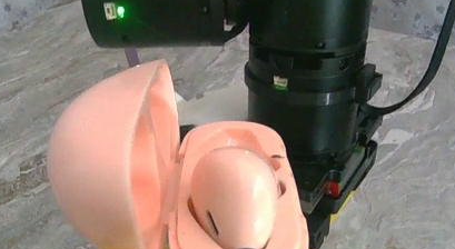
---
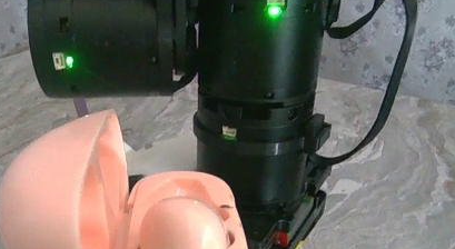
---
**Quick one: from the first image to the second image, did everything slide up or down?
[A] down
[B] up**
A

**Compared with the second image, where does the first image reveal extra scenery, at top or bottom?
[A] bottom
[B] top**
A

